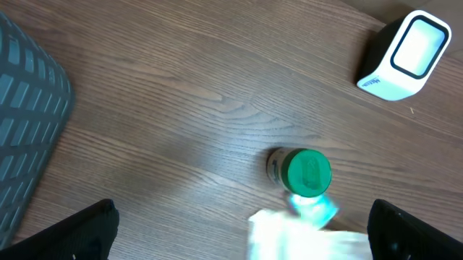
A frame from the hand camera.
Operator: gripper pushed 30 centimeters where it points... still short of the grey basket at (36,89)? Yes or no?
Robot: No
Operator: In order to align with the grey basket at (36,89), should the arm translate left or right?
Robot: Left
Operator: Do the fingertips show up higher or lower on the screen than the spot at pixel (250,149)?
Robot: Lower
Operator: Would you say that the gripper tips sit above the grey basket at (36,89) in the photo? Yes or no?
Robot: No
